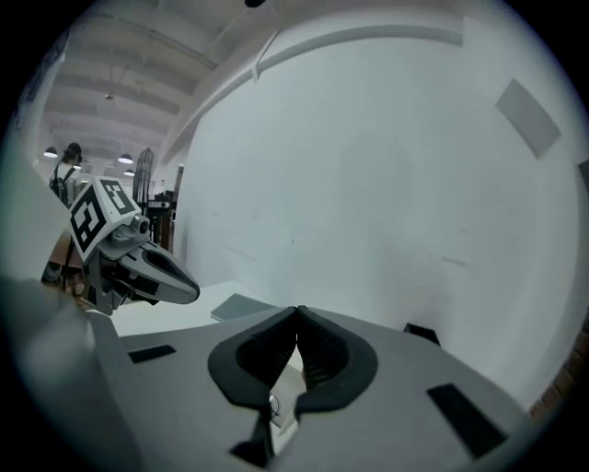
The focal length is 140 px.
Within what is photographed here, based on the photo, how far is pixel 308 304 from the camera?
1.477 ft

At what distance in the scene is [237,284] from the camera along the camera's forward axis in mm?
598

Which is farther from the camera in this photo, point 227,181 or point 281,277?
point 227,181

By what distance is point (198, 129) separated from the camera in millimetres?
1158

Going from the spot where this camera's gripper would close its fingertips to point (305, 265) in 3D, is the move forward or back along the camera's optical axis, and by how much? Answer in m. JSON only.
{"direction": "forward", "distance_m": 0.356}

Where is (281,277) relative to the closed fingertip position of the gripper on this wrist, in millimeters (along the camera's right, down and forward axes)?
(-50, 101, 403)

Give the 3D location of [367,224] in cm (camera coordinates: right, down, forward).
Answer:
(20.2, -3.2, 36.9)

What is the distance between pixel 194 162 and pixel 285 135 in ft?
3.575

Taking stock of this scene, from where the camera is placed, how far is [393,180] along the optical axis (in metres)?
0.331

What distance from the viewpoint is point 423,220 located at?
29.2 cm

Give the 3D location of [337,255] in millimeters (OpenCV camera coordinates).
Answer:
(124, 60, 410)

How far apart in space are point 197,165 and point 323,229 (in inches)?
49.93

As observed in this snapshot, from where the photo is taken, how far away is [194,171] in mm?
1028

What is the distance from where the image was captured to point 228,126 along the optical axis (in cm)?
78.1

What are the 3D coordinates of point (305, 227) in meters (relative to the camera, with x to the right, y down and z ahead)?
(0.030, -0.029, 0.467)

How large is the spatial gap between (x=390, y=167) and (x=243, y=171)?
0.637m

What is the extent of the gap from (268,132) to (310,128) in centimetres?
23.5

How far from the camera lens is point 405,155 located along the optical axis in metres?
0.309

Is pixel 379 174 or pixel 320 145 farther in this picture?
pixel 320 145

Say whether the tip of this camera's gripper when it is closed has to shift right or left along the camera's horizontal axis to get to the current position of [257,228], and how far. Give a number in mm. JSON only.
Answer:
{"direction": "left", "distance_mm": 159}

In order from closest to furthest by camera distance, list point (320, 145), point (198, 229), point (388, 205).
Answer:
point (388, 205) → point (320, 145) → point (198, 229)

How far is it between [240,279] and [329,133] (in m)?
0.721

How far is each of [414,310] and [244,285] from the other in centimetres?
65.4

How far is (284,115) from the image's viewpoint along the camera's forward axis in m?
0.530

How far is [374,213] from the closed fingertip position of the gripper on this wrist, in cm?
35.9

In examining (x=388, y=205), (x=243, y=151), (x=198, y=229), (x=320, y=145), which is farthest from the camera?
(x=198, y=229)

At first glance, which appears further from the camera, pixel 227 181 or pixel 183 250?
pixel 183 250
